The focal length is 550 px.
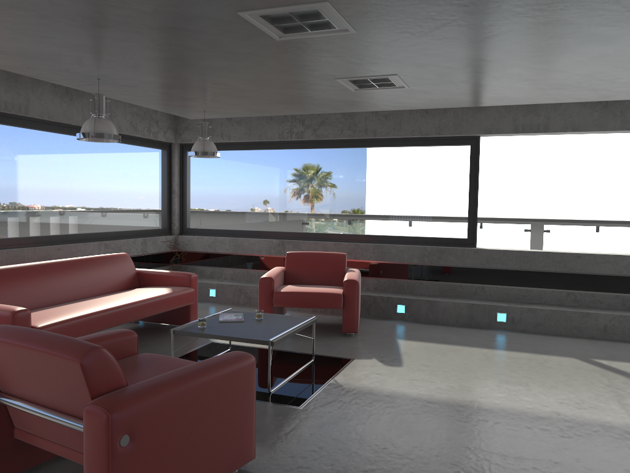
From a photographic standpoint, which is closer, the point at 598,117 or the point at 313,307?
the point at 313,307

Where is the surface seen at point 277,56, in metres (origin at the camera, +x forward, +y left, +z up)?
(4.17, 0.29, 1.37)

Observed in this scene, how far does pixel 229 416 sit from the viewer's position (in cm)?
293

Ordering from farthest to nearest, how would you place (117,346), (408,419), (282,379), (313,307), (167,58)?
1. (313,307)
2. (282,379)
3. (167,58)
4. (408,419)
5. (117,346)

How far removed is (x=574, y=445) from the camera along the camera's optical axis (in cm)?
352

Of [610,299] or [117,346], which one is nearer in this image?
[117,346]

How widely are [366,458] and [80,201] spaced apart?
17.8 feet

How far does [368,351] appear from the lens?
18.7ft

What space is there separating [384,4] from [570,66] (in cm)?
206

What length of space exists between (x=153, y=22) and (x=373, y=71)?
1.91 m

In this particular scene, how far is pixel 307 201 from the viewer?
8.24 metres

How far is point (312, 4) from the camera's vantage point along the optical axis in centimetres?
303

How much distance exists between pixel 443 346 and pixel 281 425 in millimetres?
2715

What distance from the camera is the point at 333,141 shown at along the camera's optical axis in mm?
7971

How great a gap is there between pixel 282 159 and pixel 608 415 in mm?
5660

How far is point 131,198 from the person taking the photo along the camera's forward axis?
8.09 m

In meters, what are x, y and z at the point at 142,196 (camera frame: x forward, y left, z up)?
(8.30, 2.63, 0.61)

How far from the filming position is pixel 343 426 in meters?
3.76

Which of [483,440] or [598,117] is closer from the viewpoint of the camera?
[483,440]

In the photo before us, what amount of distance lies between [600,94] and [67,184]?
619 centimetres

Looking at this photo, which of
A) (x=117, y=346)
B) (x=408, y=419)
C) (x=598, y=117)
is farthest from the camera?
(x=598, y=117)

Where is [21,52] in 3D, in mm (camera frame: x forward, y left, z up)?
(4144, 2231, 1399)

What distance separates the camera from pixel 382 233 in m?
7.86
